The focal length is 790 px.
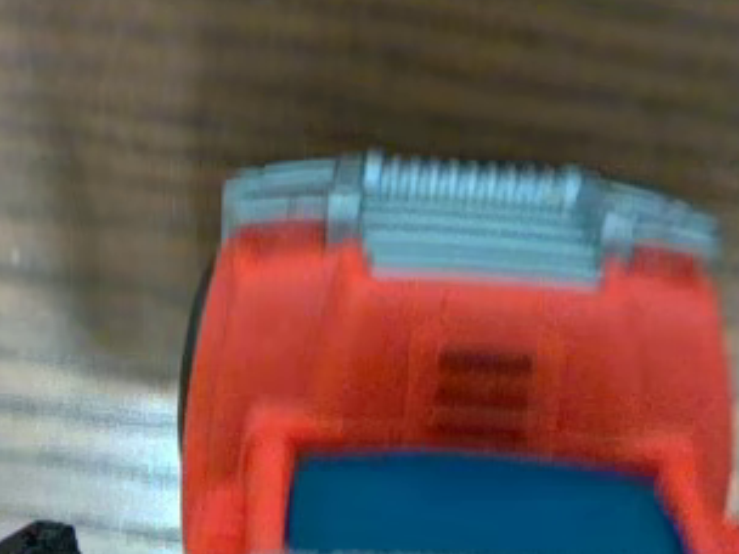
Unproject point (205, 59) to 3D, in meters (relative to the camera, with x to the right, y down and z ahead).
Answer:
(-0.023, -0.030, 0.110)

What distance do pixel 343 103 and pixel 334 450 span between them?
2.18 inches

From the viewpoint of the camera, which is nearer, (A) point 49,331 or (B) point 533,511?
(B) point 533,511

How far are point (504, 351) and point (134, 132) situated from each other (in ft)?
0.217

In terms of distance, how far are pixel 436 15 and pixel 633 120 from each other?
3.1cm

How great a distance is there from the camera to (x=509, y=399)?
0.075 m

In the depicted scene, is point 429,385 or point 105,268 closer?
point 429,385

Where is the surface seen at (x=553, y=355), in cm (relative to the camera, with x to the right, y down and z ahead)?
(1.8, 0.8, 7.5)

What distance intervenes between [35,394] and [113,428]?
13 mm

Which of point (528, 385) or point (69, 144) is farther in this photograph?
point (69, 144)

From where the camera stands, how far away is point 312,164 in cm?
10.9

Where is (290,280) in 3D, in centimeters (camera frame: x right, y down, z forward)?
(-0.8, 0.0, 7.9)

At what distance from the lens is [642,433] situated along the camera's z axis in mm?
75

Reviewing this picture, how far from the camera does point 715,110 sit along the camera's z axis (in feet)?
0.361

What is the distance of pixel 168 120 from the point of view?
0.370ft

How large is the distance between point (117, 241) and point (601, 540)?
8.2cm

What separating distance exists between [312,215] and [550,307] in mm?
27

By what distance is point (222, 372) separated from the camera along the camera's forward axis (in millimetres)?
78

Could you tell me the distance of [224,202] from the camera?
4.12 inches

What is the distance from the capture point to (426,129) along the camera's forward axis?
0.367 ft

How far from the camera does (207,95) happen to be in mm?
112
